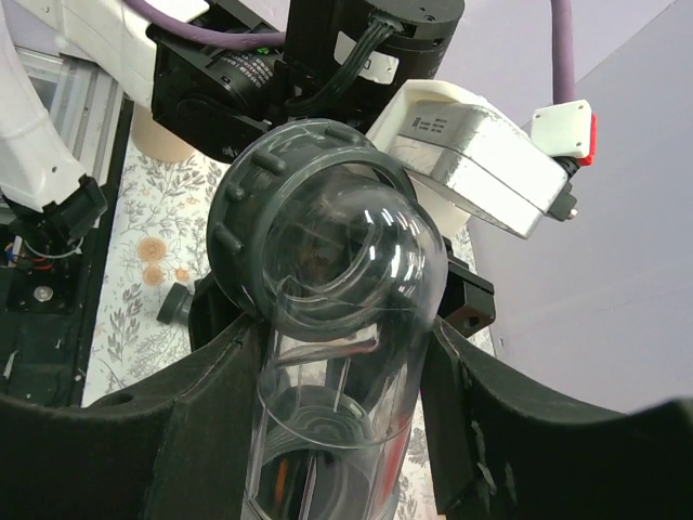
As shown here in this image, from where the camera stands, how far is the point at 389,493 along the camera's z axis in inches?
5.12

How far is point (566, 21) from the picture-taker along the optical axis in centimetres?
15.0

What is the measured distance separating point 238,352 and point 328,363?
0.076 feet

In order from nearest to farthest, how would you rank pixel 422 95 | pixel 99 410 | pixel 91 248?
pixel 99 410 < pixel 422 95 < pixel 91 248

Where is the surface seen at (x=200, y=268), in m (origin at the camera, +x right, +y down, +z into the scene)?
(-0.219, 0.005, 0.638)

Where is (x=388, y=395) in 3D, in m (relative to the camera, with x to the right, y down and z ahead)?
(0.011, 0.036, 0.115)

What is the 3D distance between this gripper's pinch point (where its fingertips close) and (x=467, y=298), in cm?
5.6

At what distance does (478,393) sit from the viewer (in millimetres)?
80

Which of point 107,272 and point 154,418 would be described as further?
point 107,272

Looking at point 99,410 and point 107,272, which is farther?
point 107,272

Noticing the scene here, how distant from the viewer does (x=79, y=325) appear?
53.4 centimetres

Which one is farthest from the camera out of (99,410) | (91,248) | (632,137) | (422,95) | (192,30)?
(632,137)

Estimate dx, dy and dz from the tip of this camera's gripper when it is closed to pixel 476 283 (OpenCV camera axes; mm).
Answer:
(57, -11, 31)

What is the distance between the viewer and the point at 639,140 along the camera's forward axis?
2.230ft

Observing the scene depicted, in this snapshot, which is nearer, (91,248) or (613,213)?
(91,248)

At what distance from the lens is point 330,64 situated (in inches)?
7.56

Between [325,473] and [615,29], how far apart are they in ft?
2.79

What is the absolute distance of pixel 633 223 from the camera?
67.4 centimetres

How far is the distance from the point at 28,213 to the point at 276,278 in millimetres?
461

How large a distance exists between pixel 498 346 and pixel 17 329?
804 millimetres

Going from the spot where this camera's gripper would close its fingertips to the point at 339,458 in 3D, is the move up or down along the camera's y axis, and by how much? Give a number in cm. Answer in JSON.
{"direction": "down", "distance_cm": 3.4}

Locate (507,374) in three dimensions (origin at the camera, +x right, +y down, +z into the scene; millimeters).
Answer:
(34, 23, 89)

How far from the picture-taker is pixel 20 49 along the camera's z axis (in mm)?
633

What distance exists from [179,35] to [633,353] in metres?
0.73

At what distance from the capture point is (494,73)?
0.75 metres

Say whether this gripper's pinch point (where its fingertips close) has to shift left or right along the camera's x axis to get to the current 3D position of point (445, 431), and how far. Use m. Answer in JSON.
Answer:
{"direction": "right", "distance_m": 0.025}

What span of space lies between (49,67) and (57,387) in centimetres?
48.6
